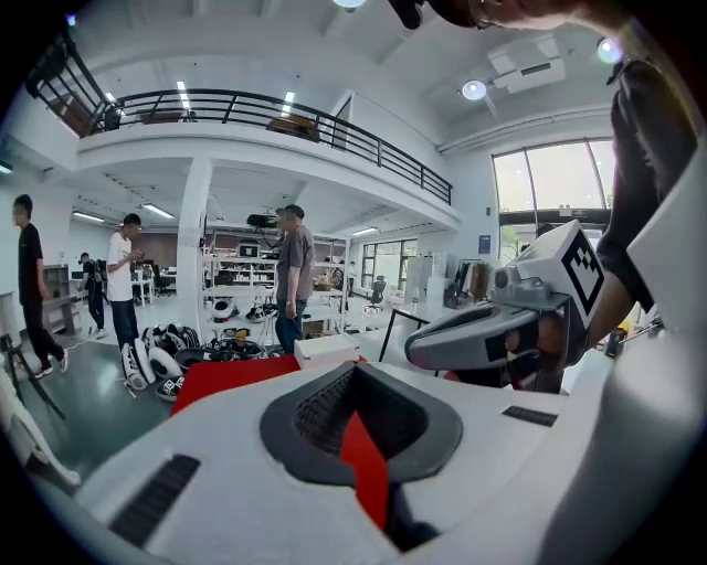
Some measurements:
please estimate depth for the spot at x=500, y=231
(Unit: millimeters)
3310 millimeters, roughly.
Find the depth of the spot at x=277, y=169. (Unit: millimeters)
Looks like 1830 millimeters.
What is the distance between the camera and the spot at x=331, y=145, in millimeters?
2287 millimeters from the camera.
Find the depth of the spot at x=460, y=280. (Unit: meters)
Somewhere near 3.698 meters.
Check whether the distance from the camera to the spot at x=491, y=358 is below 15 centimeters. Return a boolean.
True
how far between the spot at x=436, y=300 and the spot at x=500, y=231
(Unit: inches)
Looks like 97.6 inches.
